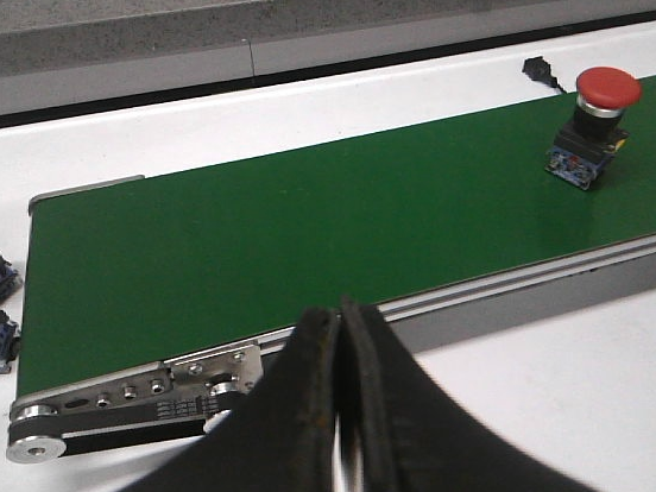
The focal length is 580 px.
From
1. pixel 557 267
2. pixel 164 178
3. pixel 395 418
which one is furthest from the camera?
pixel 164 178

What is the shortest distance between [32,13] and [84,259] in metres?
0.280

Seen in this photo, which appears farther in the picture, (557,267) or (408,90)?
(408,90)

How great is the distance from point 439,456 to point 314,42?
22.40 inches

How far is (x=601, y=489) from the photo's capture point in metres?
0.356

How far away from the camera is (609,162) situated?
38.8 centimetres

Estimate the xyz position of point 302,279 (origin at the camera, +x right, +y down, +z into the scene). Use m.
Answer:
(-0.016, 0.021, 0.365)

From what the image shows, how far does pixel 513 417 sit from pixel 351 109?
1.086 ft

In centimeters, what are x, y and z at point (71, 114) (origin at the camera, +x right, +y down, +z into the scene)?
(-25.2, -12.9, 57.8)

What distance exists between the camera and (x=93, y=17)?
516mm

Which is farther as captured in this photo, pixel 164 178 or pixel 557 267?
pixel 164 178

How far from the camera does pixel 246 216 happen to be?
399mm

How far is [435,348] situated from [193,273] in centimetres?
17.5

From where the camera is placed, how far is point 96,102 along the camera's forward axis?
0.582 metres

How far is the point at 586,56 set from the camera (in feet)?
2.066

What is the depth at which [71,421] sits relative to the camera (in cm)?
31.3

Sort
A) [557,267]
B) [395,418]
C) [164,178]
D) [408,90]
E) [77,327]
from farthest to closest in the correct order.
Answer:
[408,90] > [164,178] > [557,267] > [77,327] > [395,418]

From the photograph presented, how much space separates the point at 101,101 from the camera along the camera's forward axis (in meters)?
0.583

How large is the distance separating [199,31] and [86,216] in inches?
9.21

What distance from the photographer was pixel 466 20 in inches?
24.07

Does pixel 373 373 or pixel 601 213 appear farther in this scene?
pixel 601 213

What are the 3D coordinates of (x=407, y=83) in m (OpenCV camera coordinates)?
(0.083, -0.171, 0.608)

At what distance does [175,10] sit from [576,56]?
0.423 metres
